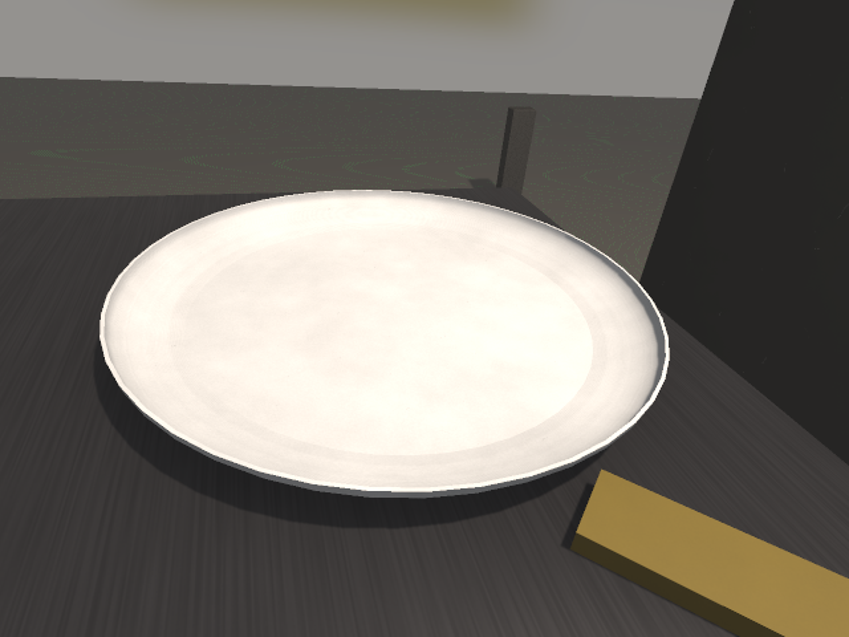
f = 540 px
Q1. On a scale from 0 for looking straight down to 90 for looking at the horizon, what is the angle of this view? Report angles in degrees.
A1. 57

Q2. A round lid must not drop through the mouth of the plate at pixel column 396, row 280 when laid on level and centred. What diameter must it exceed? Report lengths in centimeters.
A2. 26.7

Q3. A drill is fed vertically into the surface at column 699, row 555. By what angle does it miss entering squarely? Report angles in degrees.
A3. 0

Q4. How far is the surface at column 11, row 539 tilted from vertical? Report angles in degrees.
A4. 90

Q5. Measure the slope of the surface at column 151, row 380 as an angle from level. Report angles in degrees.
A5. 23

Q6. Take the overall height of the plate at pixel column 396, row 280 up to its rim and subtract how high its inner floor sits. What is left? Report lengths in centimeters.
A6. 1.7

